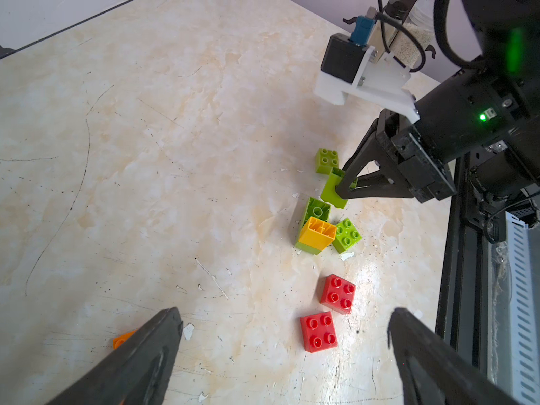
Operator: The gripper tips — how far from the tall lime-green brick at (x=349, y=237)?
Robot: ~8.7in
Operator: Distance between end-effector fingertips and the green brick at (x=330, y=197)?
Robot: ~7.6in
